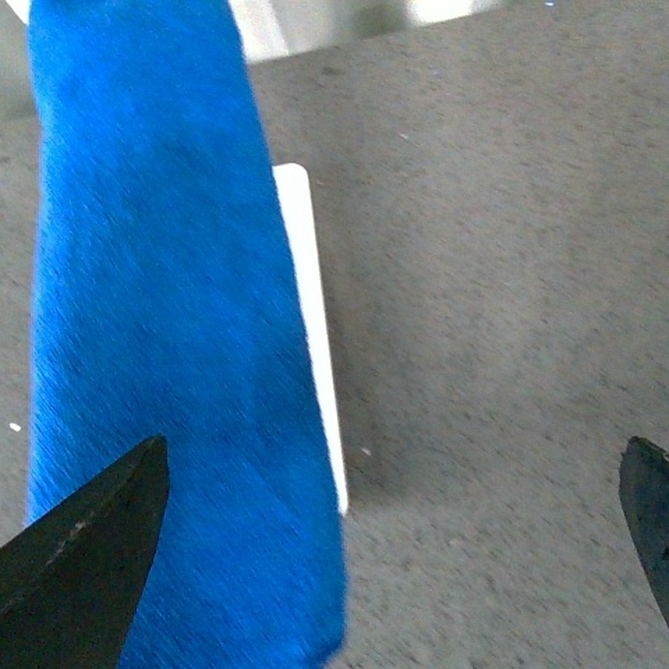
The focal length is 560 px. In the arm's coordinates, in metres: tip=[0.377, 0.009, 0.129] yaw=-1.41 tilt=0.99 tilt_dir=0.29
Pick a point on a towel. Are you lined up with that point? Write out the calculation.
Towel: at (167, 333)
Going straight down, the gripper lands at: (423, 564)
Error right in the picture ≈ -0.071 m
Error up in the picture ≈ 0.053 m
Picture right, in the arm's axes = (cos(yaw), sin(yaw)) = (cos(-1.41), sin(-1.41)) = (0.160, -0.987)
Picture up, in the arm's axes = (-sin(yaw), cos(yaw)) = (0.987, 0.160)
Move = error right × picture right + error up × picture up = -0.071 × (0.160, -0.987) + 0.053 × (0.987, 0.160) = (0.041, 0.079) m
Goal = tip + move = (0.377, 0.009) + (0.041, 0.079) = (0.418, 0.088) m
Length of the move = √(0.041² + 0.079²) = 0.089 m
Lined up (within 0.02 m)? 0.089 ≥ 0.02, so no
